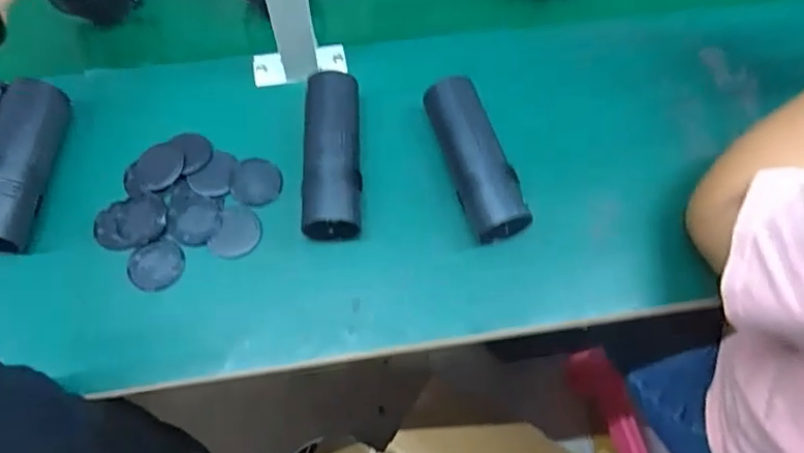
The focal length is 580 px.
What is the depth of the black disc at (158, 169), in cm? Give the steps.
Endpoints: (134, 166), (183, 166)
Real span: about 4.9 cm
Apparent span = 183 - 134 = 49 px
Distance = focal length * real span / apparent span = 580 * 4.9 / 49 = 58.0 cm
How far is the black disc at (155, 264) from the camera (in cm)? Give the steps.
Endpoints: (127, 264), (185, 264)
Real span: about 5.4 cm
Apparent span = 185 - 127 = 58 px
Distance = focal length * real span / apparent span = 580 * 5.4 / 58 = 54.0 cm
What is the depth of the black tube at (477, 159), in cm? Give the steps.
Endpoints: (447, 77), (508, 237)
Real span: about 16.8 cm
Apparent span = sqrt((508 - 447)^2 + (237 - 77)^2) = 171 px
Distance = focal length * real span / apparent span = 580 * 16.8 / 171 = 57.0 cm
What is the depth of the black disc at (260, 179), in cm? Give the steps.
Endpoints: (230, 181), (283, 181)
Real span: about 5.2 cm
Apparent span = 283 - 230 = 53 px
Distance = focal length * real span / apparent span = 580 * 5.2 / 53 = 56.9 cm
